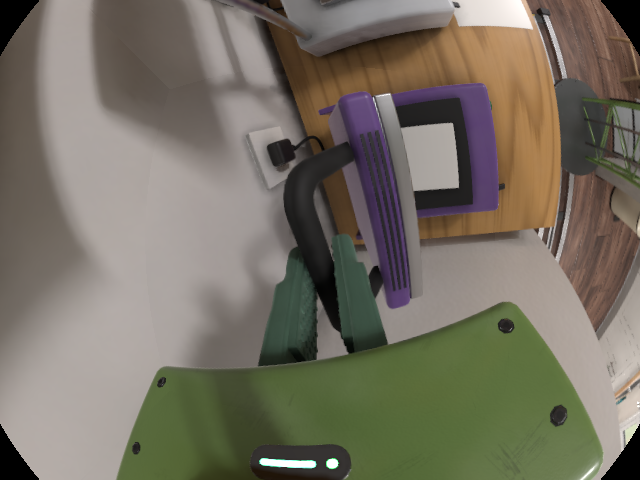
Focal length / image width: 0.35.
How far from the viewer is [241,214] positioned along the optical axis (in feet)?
0.852

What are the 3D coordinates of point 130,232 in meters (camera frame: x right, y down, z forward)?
(-0.157, -0.006, 0.137)

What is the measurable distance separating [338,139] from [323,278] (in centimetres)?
14.6

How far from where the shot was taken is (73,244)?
0.090 meters

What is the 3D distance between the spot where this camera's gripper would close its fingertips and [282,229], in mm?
197

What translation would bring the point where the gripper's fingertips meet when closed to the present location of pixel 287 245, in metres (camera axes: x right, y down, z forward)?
(-0.052, 0.006, 0.196)

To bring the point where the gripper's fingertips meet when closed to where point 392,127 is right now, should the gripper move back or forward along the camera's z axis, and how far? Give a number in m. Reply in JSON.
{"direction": "back", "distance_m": 0.027}

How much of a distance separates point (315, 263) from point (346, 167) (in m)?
0.141

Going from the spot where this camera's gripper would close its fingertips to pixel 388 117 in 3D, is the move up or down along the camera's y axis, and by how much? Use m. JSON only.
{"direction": "up", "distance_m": 0.076}

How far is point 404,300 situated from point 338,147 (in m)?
0.133

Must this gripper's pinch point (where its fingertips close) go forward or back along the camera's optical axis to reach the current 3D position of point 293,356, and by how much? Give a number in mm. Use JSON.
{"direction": "back", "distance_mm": 77}

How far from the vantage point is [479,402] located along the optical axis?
0.96 inches

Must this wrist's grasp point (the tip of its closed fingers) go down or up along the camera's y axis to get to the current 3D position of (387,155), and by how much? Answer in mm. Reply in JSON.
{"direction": "up", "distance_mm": 54}

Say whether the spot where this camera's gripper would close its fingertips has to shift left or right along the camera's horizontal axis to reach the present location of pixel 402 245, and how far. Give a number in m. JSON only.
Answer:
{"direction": "right", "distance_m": 0.057}

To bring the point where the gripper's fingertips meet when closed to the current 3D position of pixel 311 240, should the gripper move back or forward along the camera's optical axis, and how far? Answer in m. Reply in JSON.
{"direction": "back", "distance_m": 0.048}

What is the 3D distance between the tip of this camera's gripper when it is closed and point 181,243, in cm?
13.9

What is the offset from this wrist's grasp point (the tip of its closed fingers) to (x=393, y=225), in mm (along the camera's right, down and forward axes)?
(47, -12, -2)

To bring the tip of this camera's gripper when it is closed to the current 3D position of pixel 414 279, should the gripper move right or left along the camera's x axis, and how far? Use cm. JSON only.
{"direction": "right", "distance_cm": 7.6}

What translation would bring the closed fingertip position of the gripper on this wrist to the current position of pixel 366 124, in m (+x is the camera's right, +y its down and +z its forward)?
(0.025, -0.069, -0.031)

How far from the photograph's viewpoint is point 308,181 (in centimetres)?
9.3
